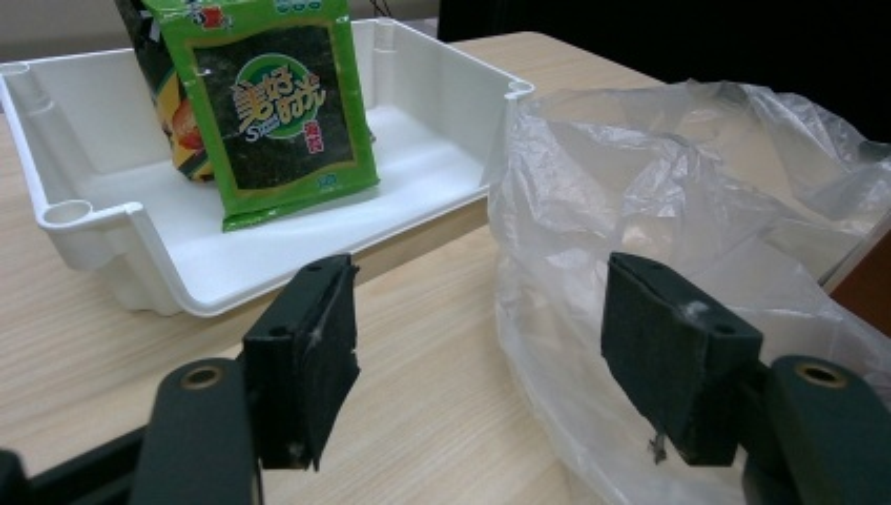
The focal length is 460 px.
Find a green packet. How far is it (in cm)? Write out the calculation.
Location: (261, 51)
Edge pixels: (196, 114), (354, 62)
Size in pixels = √((354 − 196)² + (114 − 62)²) = 166 px
Real size ≈ 10.2 cm
Depth = focal length × real size / size in pixels = 460 × 10.2 / 166 = 28.3 cm
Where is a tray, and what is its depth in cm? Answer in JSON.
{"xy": [129, 219], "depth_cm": 18.9}
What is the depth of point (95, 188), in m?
0.322
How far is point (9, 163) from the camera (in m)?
0.335
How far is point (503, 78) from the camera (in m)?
0.340
